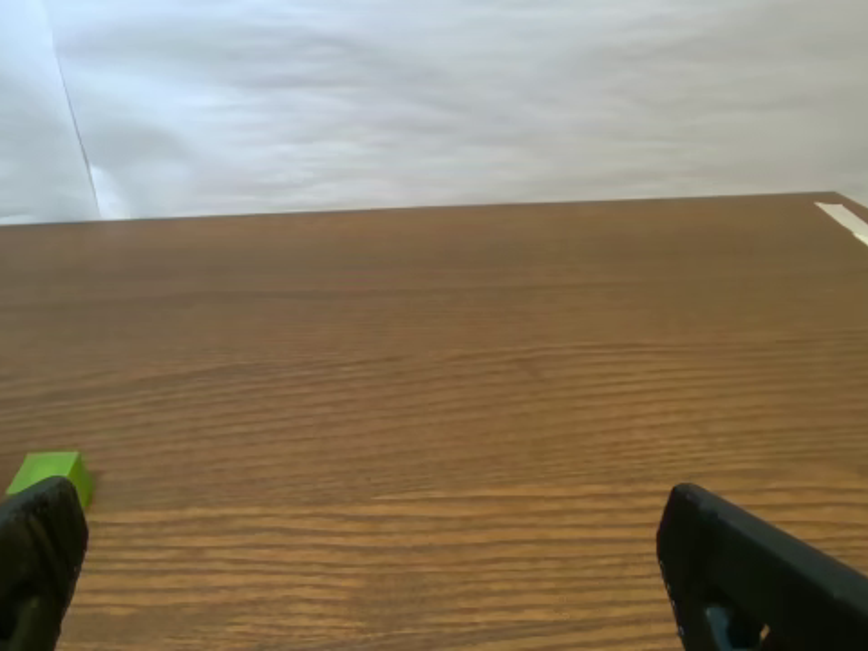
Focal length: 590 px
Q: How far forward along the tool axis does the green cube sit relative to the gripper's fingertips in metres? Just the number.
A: 0.159
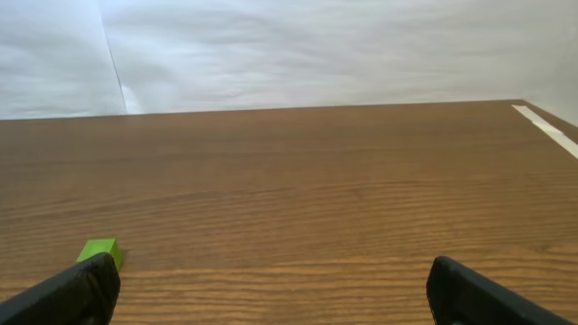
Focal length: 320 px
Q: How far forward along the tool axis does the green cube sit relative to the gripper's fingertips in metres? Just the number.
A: 0.159
